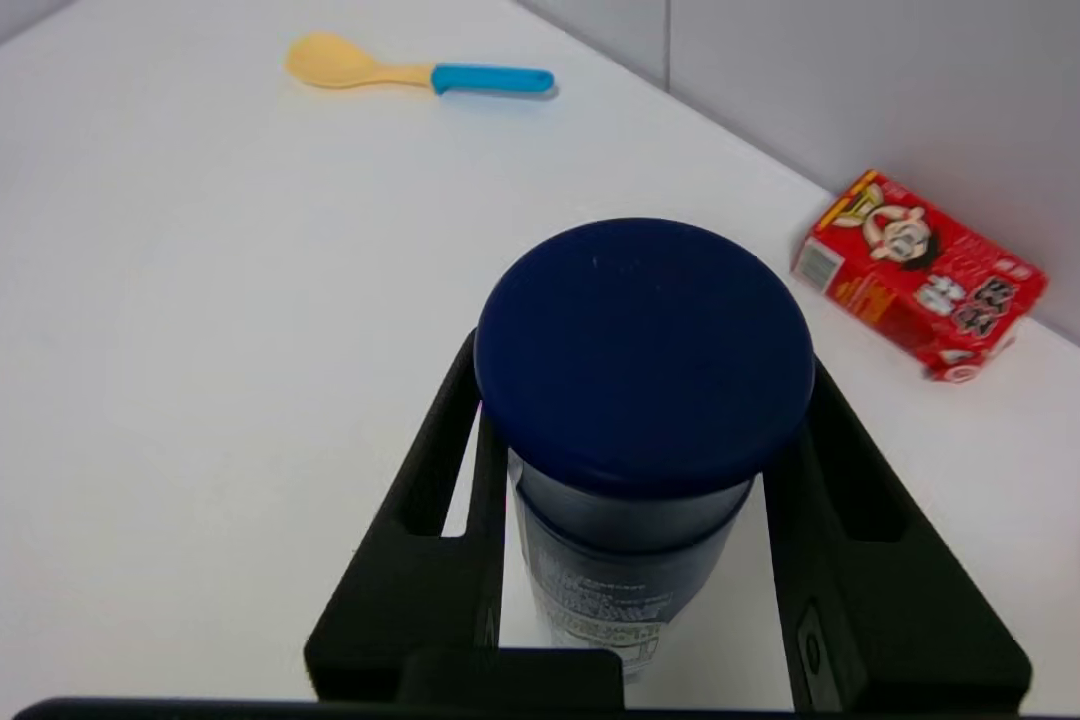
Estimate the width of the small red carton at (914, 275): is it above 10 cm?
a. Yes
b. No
b
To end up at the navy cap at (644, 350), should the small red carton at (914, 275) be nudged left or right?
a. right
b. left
b
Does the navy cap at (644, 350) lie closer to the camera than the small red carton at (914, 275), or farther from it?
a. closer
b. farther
a
